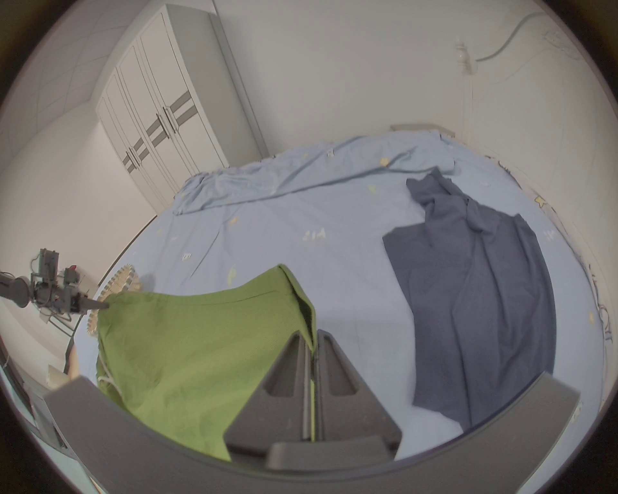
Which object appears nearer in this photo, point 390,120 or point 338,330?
point 338,330

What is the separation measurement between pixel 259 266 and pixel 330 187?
12.60 inches

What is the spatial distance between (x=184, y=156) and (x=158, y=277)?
3.946 feet

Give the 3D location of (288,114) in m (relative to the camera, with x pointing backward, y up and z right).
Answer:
(-1.180, 1.120, -0.172)

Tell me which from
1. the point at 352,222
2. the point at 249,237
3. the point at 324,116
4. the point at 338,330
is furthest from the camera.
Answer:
the point at 324,116

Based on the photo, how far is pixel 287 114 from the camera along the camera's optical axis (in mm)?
1176

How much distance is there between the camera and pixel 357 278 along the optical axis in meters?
0.262

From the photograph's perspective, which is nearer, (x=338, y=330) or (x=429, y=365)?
(x=429, y=365)

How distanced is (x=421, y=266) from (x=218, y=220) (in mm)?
603

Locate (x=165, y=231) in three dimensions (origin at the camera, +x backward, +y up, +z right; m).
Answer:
(-0.664, 0.077, -0.706)

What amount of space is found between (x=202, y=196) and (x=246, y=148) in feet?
2.651

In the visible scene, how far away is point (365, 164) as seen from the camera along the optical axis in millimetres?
491

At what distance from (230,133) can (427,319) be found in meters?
1.521

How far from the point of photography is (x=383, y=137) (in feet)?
1.767

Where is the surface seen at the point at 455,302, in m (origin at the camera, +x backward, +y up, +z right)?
(-0.178, -0.076, 0.204)

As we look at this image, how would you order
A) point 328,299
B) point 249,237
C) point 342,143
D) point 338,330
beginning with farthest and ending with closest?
point 342,143 → point 249,237 → point 328,299 → point 338,330

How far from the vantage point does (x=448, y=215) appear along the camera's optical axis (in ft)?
0.878

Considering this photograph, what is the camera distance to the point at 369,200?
40.1 centimetres

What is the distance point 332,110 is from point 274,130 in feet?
1.787

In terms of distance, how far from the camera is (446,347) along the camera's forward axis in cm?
14.7

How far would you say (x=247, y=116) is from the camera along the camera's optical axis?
121.3 cm

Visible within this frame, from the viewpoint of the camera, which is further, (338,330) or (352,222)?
(352,222)

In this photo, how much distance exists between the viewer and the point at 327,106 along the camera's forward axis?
1076 mm
